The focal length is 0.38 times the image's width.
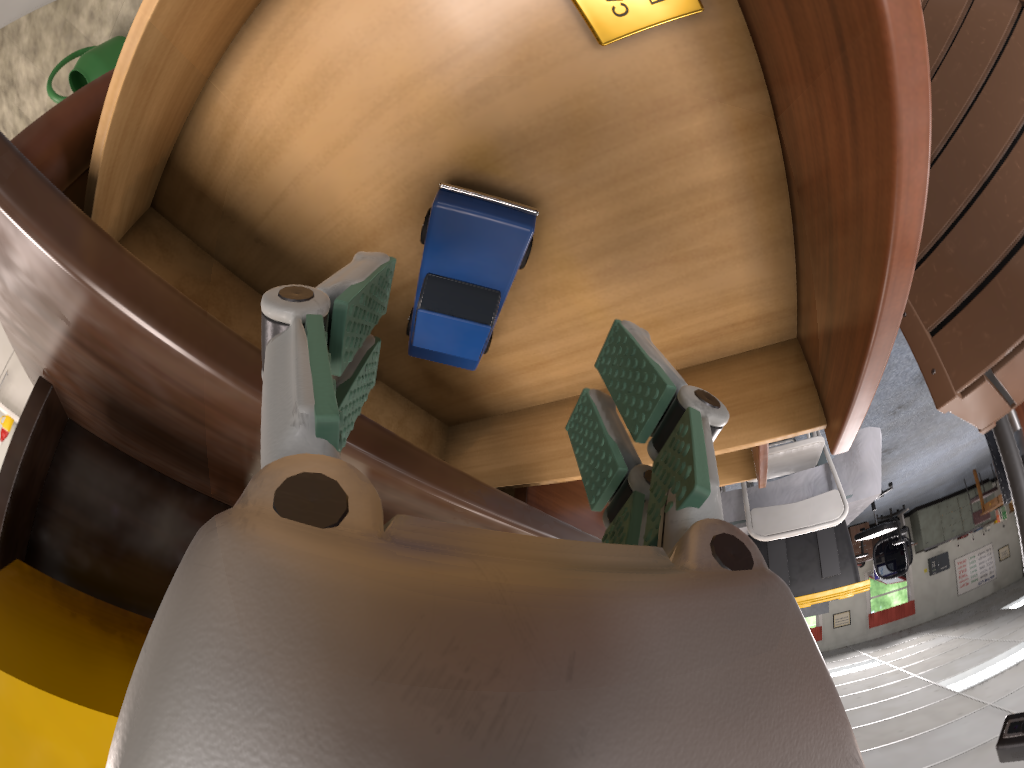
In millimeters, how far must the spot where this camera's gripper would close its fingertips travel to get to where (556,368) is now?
203

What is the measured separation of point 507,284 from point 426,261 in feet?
0.16

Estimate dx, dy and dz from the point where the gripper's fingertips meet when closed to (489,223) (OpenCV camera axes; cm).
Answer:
(-0.4, -7.5, 5.6)

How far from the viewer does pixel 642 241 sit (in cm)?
21.1

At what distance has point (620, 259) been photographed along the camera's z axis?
0.23 metres

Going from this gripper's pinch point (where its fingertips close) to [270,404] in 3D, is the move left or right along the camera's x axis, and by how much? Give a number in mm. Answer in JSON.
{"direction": "left", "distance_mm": 31}

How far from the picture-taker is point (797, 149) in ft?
0.41

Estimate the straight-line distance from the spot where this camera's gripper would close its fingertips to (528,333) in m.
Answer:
0.17

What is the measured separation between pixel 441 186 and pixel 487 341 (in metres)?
0.11

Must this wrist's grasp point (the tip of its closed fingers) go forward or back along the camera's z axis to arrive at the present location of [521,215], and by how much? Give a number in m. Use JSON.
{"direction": "forward", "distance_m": 0.059}

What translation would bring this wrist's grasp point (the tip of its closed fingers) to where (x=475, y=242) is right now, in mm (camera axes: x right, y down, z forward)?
(-12, -69, 66)

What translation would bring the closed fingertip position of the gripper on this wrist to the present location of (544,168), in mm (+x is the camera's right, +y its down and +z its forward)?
(24, -105, 50)

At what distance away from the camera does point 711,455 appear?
0.07 meters

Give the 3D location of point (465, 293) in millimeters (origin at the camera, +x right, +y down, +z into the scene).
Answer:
(-27, -52, 219)

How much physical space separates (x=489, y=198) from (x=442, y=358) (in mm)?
132

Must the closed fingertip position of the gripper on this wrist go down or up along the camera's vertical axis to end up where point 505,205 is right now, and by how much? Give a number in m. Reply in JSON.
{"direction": "up", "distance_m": 0.086}

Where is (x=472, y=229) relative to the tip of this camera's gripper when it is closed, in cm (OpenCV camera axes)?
(-1.3, -7.3, 5.9)

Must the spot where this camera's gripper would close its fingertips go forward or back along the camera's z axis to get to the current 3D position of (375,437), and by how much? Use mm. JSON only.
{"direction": "forward", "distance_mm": 67}

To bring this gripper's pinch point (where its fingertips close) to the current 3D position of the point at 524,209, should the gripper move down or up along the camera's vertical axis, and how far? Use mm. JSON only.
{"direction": "up", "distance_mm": 84}

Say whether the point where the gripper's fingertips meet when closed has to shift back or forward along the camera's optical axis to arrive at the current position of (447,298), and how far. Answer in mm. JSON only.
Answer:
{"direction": "forward", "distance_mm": 89}
